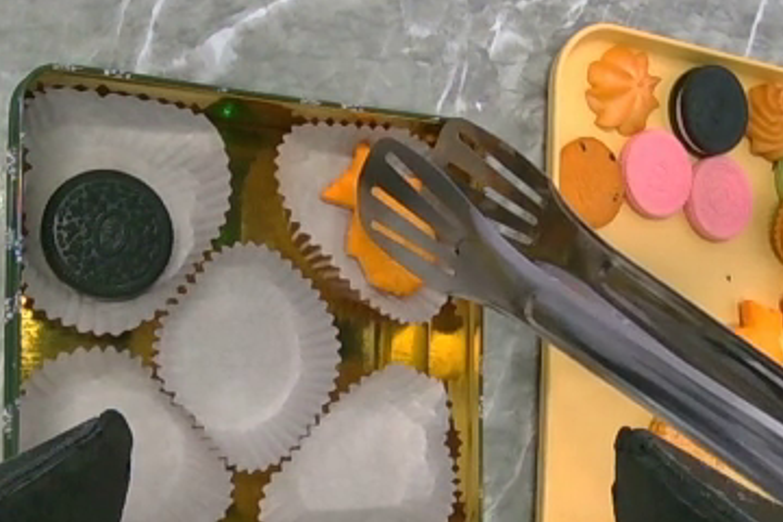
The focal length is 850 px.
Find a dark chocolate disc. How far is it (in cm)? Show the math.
Pixel: (712, 107)
Edges: (699, 65), (717, 154)
Apparent size = sqrt((717 - 699)^2 + (154 - 65)^2) = 91 px
Real size ≈ 4.7 cm
Depth = focal length * real size / apparent size = 850 * 4.7 / 91 = 43.9 cm
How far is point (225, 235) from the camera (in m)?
0.32
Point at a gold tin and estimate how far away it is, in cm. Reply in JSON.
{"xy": [240, 101], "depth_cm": 30.9}
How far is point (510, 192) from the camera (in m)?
0.29
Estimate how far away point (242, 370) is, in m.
0.33
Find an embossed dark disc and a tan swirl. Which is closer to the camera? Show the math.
Embossed dark disc: pixel (109, 231), depth ≈ 30.0 cm
Tan swirl: pixel (775, 120), depth ≈ 46.3 cm
Comparison: 30.0 < 46.3
Closer to the camera: embossed dark disc
